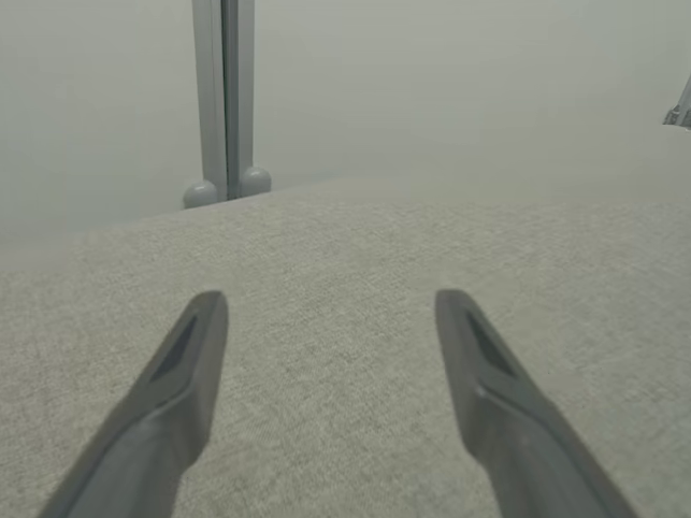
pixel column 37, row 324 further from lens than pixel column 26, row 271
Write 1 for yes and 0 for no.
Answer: 0
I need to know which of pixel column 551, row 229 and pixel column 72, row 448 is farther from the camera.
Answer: Pixel column 551, row 229
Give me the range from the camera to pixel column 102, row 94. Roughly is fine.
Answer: 20in
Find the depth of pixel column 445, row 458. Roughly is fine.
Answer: 6in
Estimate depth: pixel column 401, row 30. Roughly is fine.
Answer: 26in
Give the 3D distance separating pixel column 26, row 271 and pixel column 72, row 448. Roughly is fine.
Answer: 5in
